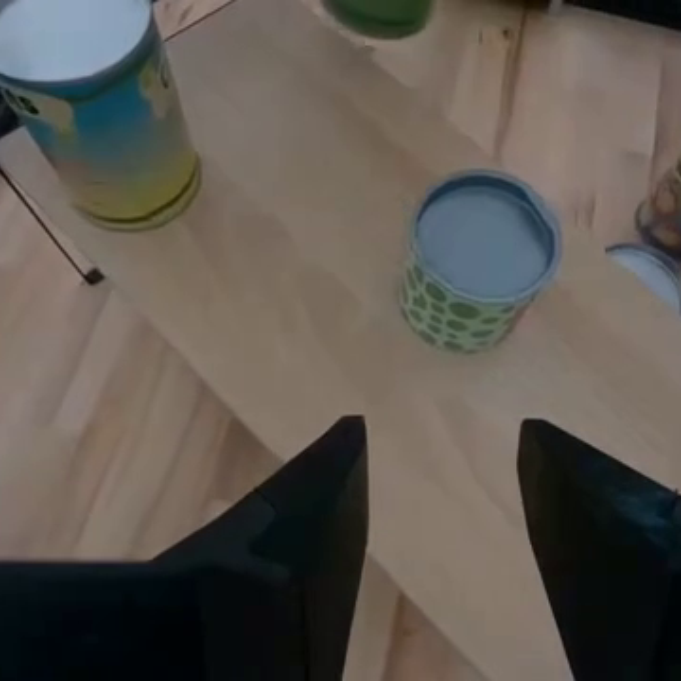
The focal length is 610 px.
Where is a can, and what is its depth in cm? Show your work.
Location: (485, 239)
Edge pixels: (416, 331), (529, 186)
Size in the image = sqrt((529 - 416)^2 + (331 - 186)^2) = 184 px
Real size: about 8.2 cm
Depth = focal length * real size / size in the image = 610 * 8.2 / 184 = 27.2 cm
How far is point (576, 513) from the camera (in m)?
0.082
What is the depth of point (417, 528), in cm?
26.4
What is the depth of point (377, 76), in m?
0.359
